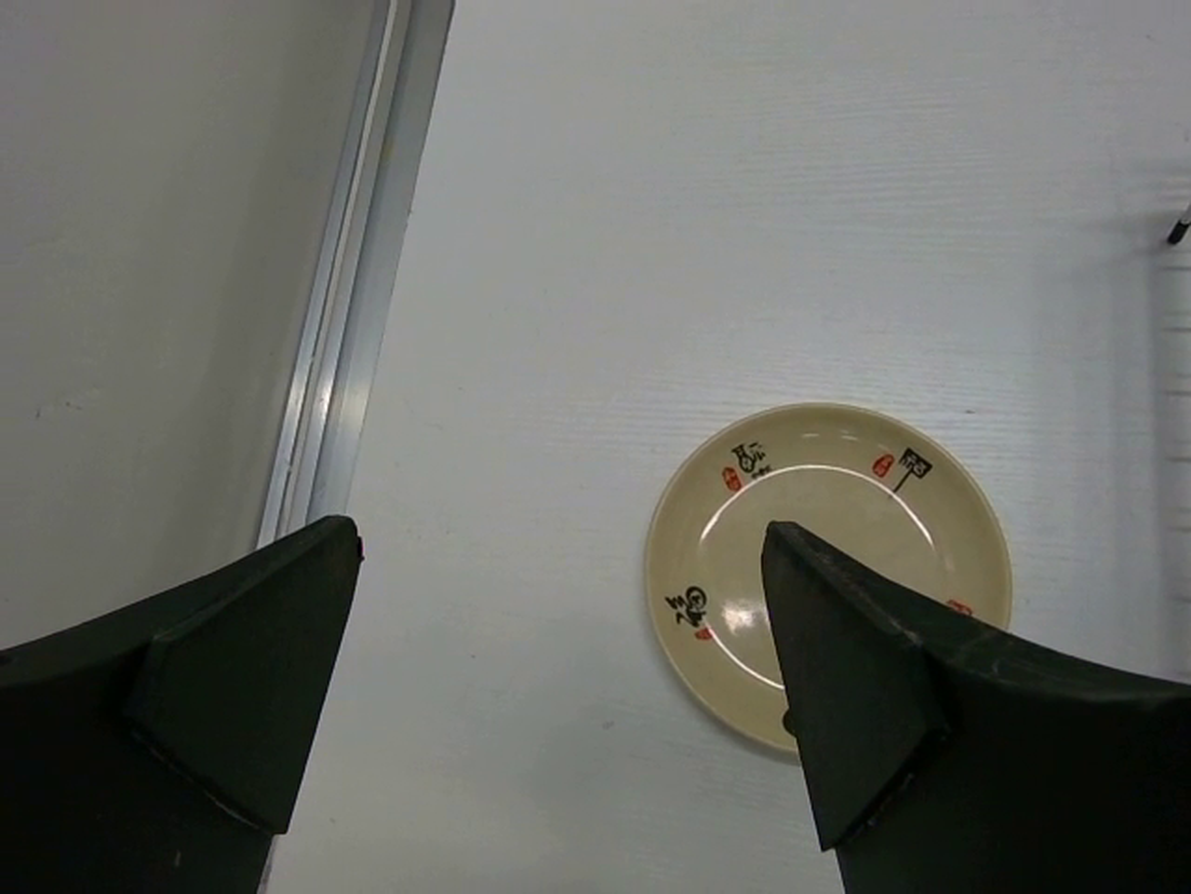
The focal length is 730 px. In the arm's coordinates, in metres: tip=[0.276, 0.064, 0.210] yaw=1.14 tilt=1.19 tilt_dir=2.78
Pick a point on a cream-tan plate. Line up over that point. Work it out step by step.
Cream-tan plate: at (849, 474)
Where the gripper would land: (651, 613)
Gap right in the image: about 0.092 m
Gap up in the image: about 0.061 m
Image right, in the arm's axes = (cos(yaw), sin(yaw)) = (cos(1.14), sin(1.14)) = (0.418, 0.909)
Image up, in the arm's axes = (-sin(yaw), cos(yaw)) = (-0.909, 0.418)
Move = gap right * image right + gap up * image up = 0.092 * (0.418, 0.909) + 0.061 * (-0.909, 0.418) = (-0.017, 0.109) m
Goal = tip + move = (0.276, 0.064) + (-0.017, 0.109) = (0.259, 0.173) m
Length of the move = sqrt((-0.017)^2 + 0.109^2) = 0.110 m
Lined up before the move (within 0.02 m)? 0.110 >= 0.02, so no
